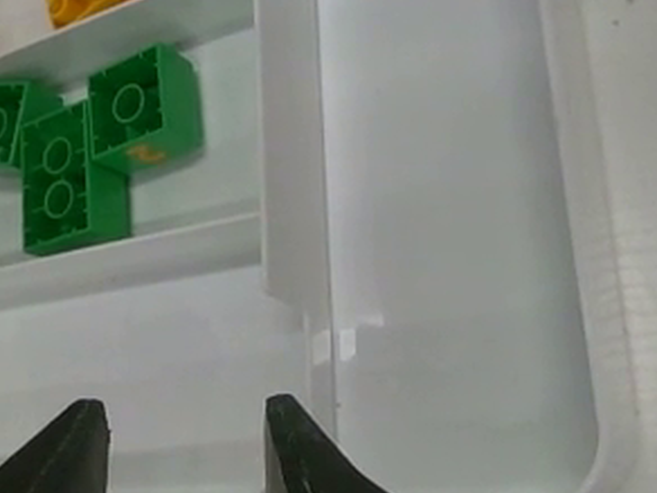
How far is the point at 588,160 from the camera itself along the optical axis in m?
0.24

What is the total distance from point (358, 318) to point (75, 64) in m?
0.14

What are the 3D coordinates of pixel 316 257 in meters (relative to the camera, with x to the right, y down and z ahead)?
(-0.004, 0.003, 0.260)

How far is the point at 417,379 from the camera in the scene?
0.815ft

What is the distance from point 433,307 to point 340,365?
0.03 meters

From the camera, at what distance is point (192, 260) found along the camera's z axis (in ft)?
0.91

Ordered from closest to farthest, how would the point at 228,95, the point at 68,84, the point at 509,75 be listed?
1. the point at 509,75
2. the point at 228,95
3. the point at 68,84

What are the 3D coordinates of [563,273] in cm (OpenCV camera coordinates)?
(6.0, 0.7, 23.8)

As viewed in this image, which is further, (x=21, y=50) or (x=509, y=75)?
(x=21, y=50)

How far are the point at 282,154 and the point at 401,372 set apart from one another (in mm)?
69

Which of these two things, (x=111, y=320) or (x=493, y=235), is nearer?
(x=493, y=235)

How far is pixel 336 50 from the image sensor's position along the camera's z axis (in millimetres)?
282

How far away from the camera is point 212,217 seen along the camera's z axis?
0.950ft

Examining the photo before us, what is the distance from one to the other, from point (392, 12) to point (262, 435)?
13.3 cm

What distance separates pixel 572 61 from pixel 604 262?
54 mm

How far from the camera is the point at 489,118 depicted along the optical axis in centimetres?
25.6

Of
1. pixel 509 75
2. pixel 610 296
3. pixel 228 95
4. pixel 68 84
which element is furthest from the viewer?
pixel 68 84

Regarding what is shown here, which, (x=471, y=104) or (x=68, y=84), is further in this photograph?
(x=68, y=84)

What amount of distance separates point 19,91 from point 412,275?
160mm

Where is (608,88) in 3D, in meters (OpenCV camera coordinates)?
(0.072, -0.041, 0.245)

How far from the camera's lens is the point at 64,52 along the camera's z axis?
0.31 m

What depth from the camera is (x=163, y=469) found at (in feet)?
0.91

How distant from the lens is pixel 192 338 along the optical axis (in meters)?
0.28
